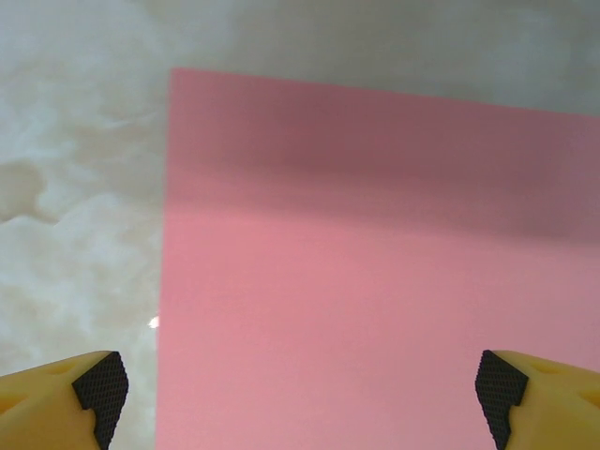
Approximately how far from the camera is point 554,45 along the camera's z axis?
0.396 feet

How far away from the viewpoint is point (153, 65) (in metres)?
0.140

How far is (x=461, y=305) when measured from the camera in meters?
0.144

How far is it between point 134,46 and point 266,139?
6.2cm

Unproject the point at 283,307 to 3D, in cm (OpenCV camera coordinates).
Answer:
(-0.7, 3.3, 15.4)

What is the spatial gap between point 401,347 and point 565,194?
83mm

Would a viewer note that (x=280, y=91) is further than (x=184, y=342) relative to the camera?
No

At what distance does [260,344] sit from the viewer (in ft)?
0.523

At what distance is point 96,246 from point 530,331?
0.183 m

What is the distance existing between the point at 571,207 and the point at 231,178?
12.6 cm

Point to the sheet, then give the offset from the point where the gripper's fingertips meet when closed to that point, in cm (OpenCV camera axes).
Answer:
(375, 273), offset (2.9, -1.8, 5.2)

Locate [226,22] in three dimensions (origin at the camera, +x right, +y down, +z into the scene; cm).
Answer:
(-2.7, -7.5, 13.3)

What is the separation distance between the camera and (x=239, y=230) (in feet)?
0.491

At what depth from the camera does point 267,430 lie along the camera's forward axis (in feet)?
0.553

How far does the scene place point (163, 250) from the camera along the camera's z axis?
0.156m

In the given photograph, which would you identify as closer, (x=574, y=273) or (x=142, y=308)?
(x=574, y=273)

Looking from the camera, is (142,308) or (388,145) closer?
(388,145)

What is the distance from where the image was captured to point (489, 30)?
12.2 cm
